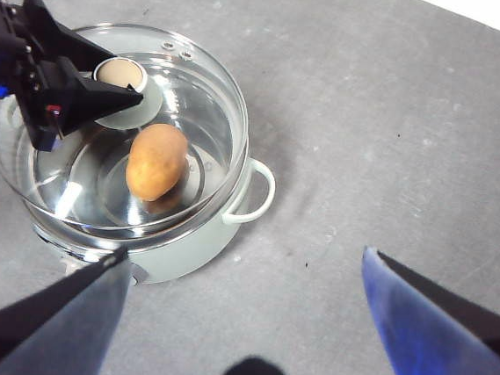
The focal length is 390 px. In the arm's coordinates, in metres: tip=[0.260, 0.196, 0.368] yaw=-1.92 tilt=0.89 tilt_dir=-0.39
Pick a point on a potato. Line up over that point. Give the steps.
Potato: at (157, 154)
Going straight down, the gripper lands at: (228, 360)
Error right in the picture ~ -0.084 m
Error up in the picture ~ 0.191 m
Picture right, in the arm's axes = (cos(yaw), sin(yaw)) = (cos(-1.92), sin(-1.92)) = (-0.342, -0.940)
Picture up, in the arm's axes = (-sin(yaw), cos(yaw)) = (0.940, -0.342)
Move = error right * picture right + error up * picture up = -0.084 * (-0.342, -0.940) + 0.191 * (0.940, -0.342) = (0.208, 0.014) m
New position = tip + move = (0.260, 0.196) + (0.208, 0.014) = (0.468, 0.210) m
Distance to move = sqrt(0.208**2 + 0.014**2) = 0.208 m
Lined up already (within 0.02 m)? 0.208 >= 0.02, so no
